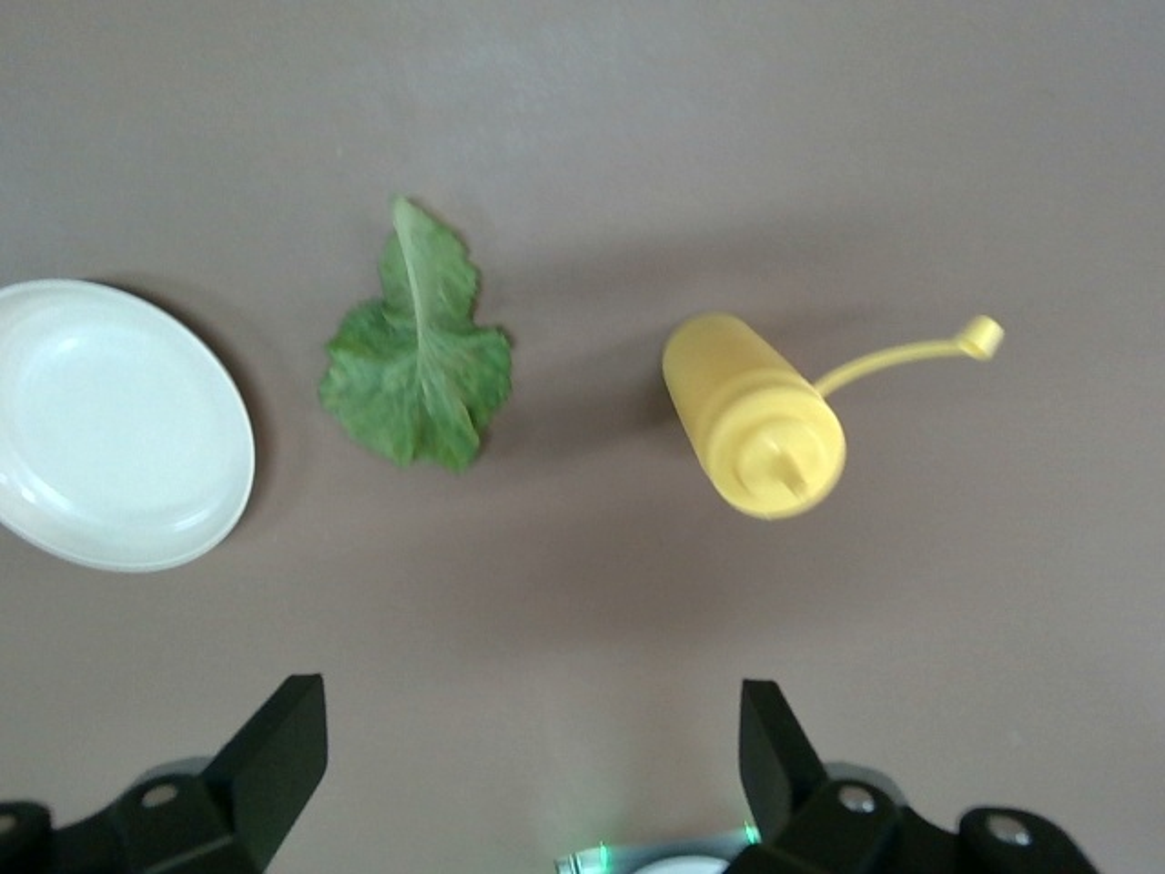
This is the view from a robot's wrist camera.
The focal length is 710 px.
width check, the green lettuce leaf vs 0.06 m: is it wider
yes
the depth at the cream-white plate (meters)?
0.469 m
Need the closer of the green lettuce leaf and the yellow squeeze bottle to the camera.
the yellow squeeze bottle
